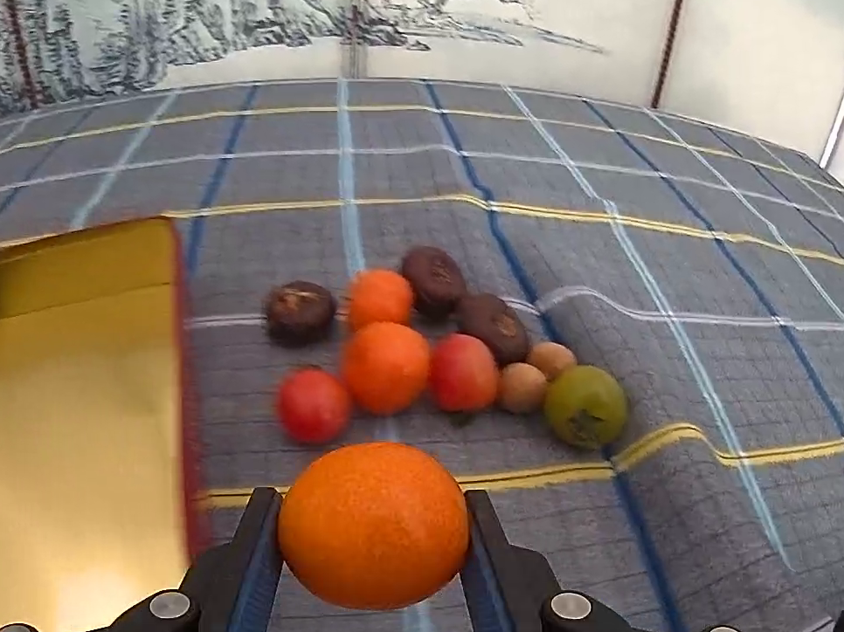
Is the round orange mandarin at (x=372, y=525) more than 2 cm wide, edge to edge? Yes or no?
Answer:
yes
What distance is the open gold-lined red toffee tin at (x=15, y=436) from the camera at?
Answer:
22.8 cm
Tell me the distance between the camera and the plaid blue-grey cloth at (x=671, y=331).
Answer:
29.4 cm
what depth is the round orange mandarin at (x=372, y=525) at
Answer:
9.7 cm
